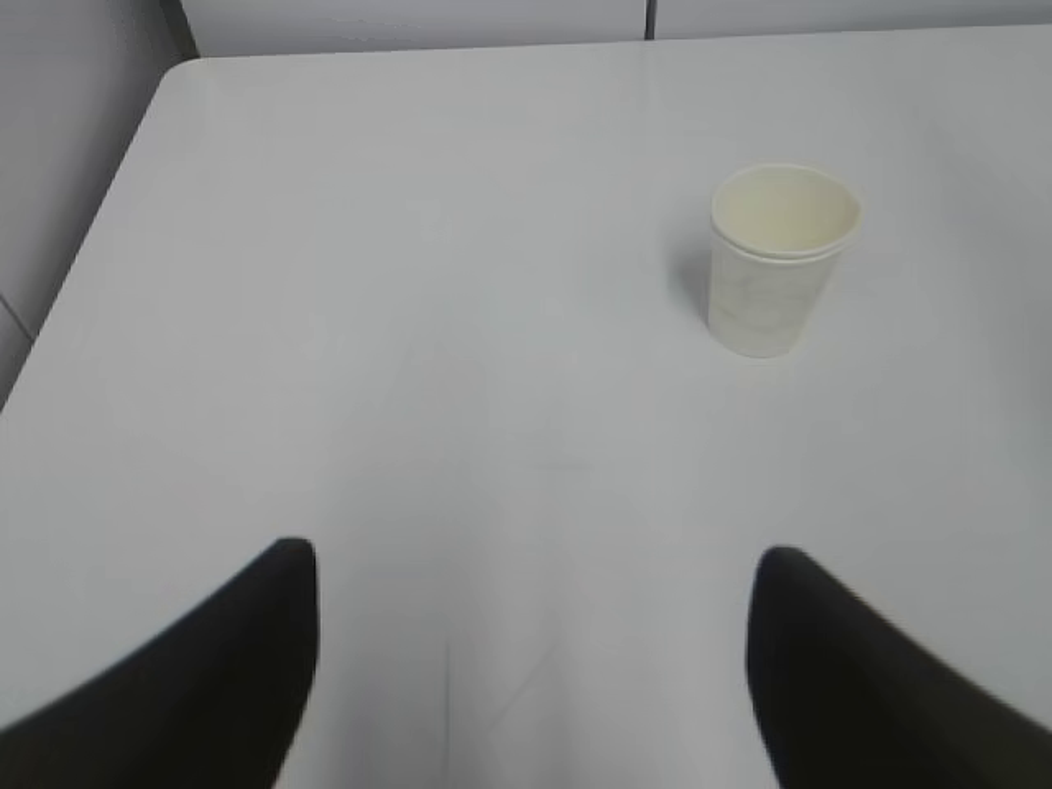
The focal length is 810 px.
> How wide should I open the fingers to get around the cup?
About 0.063 m.
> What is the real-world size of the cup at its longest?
Best guess, 0.101 m.
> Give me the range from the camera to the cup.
Its depth is about 0.451 m.
